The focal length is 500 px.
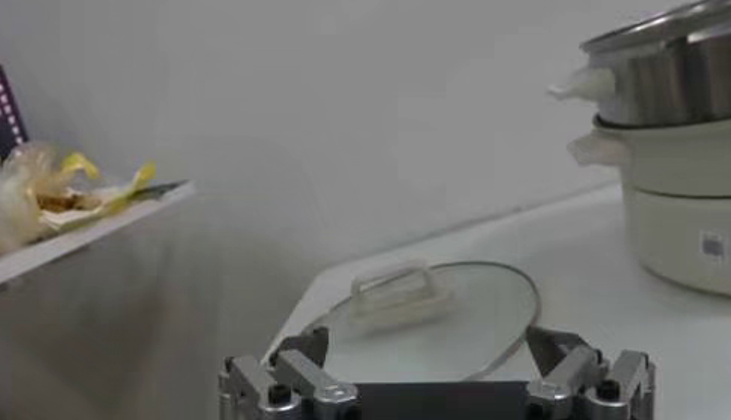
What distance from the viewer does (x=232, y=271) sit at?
897 mm

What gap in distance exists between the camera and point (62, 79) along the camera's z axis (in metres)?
0.846

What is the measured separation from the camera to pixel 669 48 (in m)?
0.333

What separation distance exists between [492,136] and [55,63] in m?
0.712

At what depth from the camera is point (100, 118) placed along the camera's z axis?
85.5 centimetres

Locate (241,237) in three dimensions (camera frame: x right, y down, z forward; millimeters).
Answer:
(-212, 47, 873)

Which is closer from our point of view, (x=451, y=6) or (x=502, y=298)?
(x=502, y=298)

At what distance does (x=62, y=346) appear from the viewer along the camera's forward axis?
102.5cm

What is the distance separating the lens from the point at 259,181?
0.835 m

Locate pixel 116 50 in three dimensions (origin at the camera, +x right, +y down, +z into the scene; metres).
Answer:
(-0.391, -0.252, 0.814)

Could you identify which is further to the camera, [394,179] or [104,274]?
[104,274]

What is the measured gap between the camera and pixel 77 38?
82.0 cm

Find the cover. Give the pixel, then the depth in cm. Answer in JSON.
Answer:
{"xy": [428, 307], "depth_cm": 52.5}

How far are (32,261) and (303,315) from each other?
0.316 meters

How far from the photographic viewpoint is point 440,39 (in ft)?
2.357

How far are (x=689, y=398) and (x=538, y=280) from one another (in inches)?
9.08

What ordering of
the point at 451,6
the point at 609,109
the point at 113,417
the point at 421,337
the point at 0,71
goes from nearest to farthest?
1. the point at 609,109
2. the point at 421,337
3. the point at 451,6
4. the point at 0,71
5. the point at 113,417

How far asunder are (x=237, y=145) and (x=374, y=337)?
43.8cm
